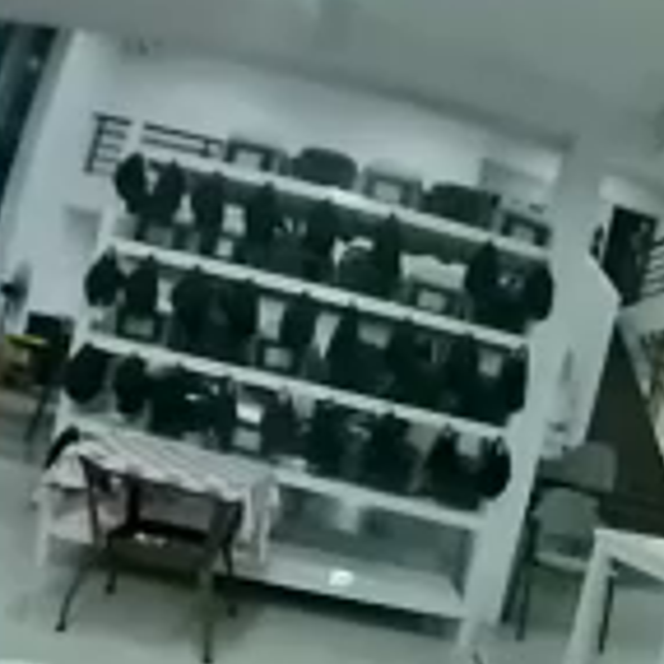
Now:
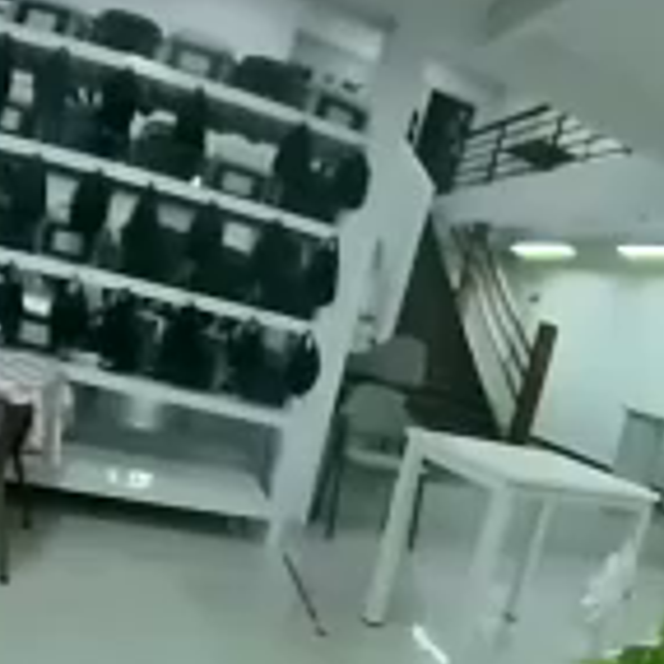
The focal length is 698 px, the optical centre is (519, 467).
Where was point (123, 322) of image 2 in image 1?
[328, 430]
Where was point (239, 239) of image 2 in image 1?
[433, 351]
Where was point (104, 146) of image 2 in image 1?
[309, 270]
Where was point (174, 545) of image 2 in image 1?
[372, 642]
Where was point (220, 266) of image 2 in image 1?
[417, 377]
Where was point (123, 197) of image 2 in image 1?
[327, 315]
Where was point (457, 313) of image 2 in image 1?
[648, 419]
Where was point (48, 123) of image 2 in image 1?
[258, 250]
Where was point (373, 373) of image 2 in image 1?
[565, 478]
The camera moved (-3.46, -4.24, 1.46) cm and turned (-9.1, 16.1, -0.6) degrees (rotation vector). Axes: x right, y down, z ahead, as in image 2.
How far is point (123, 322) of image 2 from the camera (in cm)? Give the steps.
Same point in image 1: (328, 430)
Lens distortion: too large to triangulate
Estimated depth ≈ 261.6 cm
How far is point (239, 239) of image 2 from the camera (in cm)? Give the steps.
Same point in image 1: (433, 351)
Lens distortion: too large to triangulate
Estimated depth ≈ 282.1 cm
